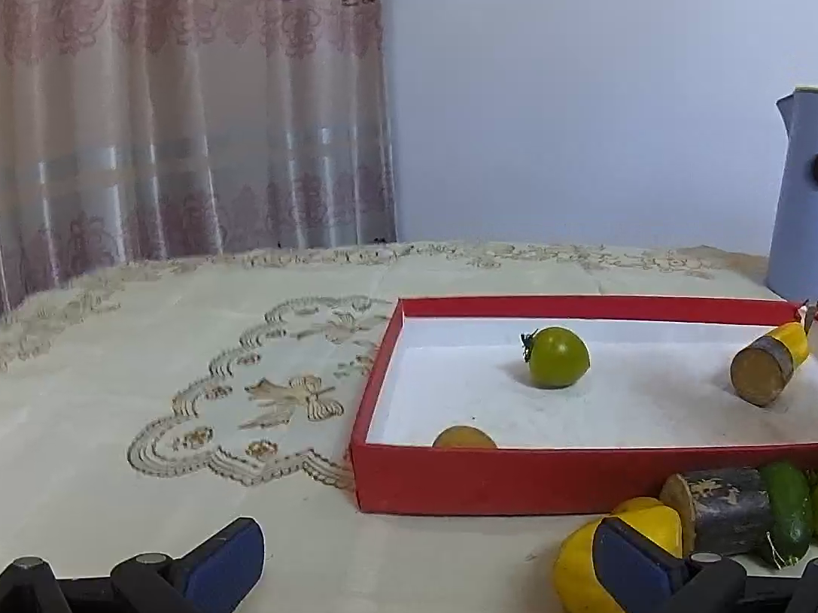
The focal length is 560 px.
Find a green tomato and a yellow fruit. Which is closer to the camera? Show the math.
Green tomato: pixel (557, 356), depth ~ 30.7 cm
Yellow fruit: pixel (578, 587), depth ~ 16.2 cm
Depths: 16.2 < 30.7
Closer: yellow fruit
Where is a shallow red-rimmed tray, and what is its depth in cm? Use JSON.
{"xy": [653, 410], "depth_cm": 29.5}
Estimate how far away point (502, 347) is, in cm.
37.7
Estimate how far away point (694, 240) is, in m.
1.165
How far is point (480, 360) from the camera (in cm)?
35.8
